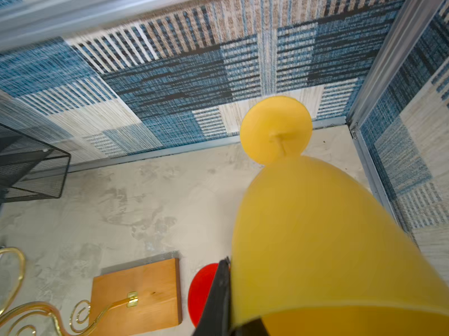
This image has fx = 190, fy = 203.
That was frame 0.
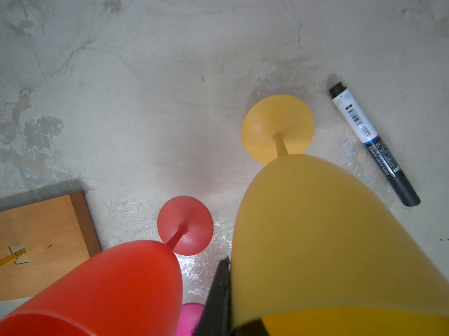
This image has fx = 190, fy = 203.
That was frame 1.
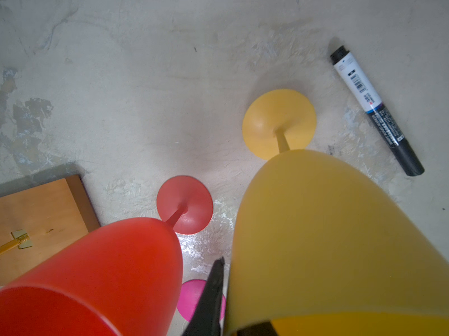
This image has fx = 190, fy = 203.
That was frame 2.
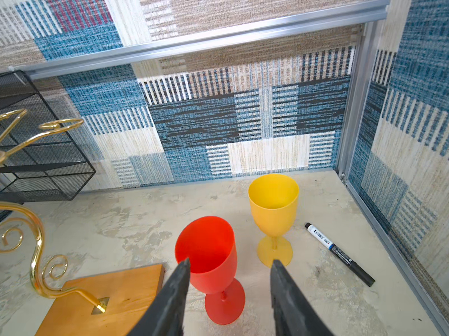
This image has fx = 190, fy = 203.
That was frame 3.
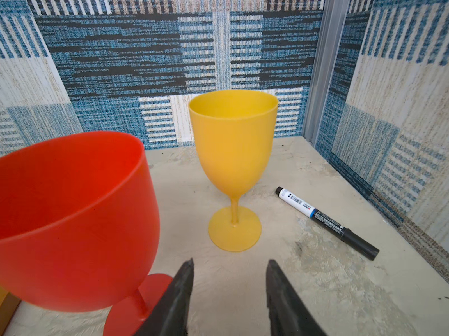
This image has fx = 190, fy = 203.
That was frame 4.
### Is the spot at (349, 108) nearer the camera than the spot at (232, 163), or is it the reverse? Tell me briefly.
The spot at (232, 163), by the look of it.

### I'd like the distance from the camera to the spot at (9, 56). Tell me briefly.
It's 14.6 in away.

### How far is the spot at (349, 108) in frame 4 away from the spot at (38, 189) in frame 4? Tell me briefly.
Somewhere around 18.6 in.

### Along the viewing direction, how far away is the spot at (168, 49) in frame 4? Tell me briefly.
Somewhere near 15.6 in.

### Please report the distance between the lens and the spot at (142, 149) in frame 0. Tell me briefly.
Depth: 24.4 in.

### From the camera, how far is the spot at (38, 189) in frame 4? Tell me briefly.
4.7 in, roughly.

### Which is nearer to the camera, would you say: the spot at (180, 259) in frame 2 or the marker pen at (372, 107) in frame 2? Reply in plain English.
The spot at (180, 259) in frame 2, by the look of it.

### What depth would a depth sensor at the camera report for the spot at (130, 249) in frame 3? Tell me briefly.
The depth is 18.9 in.

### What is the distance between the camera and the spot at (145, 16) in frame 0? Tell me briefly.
It's roughly 11.8 in from the lens.

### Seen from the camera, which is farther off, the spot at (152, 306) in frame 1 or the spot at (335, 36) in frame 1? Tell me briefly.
Looks like the spot at (335, 36) in frame 1.

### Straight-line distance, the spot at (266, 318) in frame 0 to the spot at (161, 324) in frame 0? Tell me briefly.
16.3 in or so.

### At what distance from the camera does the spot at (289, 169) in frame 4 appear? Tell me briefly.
Roughly 14.6 in from the viewpoint.

